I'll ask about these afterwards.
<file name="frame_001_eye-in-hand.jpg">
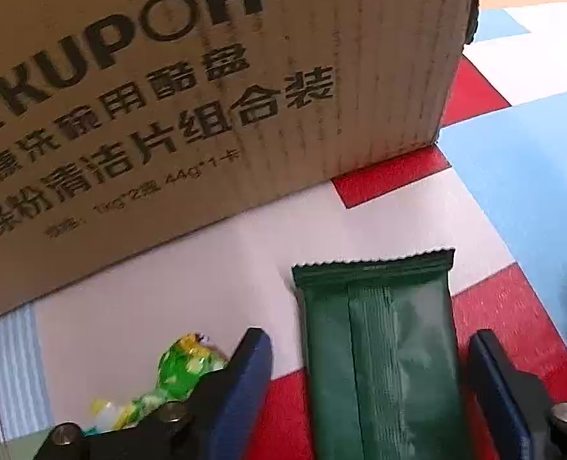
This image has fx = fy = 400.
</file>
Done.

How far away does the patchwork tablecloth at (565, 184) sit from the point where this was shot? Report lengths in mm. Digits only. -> 136
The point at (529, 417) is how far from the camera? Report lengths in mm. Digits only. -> 66
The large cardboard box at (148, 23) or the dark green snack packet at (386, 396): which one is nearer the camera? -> large cardboard box
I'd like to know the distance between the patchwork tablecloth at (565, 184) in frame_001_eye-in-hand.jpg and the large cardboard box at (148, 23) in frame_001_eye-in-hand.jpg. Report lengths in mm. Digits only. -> 164
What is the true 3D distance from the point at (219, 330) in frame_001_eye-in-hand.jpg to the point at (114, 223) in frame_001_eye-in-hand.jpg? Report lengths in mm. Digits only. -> 51
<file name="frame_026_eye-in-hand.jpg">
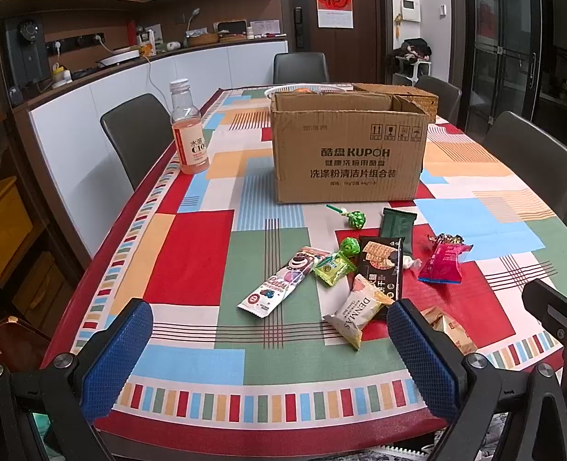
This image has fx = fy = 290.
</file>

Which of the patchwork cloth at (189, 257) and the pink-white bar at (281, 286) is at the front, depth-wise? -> pink-white bar
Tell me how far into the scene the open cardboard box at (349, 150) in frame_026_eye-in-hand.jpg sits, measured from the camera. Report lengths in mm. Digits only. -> 386
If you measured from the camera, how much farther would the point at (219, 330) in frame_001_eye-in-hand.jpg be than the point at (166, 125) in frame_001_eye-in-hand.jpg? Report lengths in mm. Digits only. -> 35
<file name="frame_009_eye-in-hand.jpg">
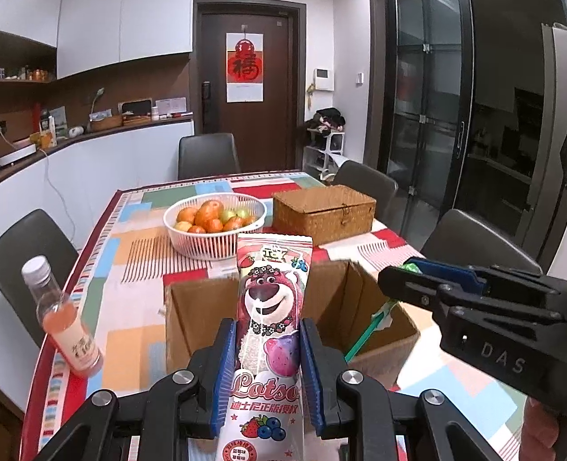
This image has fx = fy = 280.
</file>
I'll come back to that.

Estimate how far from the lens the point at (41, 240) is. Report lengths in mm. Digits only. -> 635
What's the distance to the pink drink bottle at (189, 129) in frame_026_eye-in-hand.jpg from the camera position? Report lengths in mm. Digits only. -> 505
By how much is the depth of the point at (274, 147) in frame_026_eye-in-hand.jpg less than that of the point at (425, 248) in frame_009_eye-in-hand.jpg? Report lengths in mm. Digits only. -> 356
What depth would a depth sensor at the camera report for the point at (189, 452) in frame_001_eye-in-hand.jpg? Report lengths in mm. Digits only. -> 69
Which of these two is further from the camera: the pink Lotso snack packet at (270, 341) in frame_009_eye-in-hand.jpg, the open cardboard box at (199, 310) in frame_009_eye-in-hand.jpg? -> open cardboard box
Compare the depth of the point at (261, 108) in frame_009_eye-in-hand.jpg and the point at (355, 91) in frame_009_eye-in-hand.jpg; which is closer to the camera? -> point at (355, 91) in frame_009_eye-in-hand.jpg
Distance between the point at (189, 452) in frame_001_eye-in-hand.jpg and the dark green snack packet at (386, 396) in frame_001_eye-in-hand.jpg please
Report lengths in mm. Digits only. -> 62
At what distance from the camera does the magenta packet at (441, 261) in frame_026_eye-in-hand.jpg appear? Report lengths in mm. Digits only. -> 302
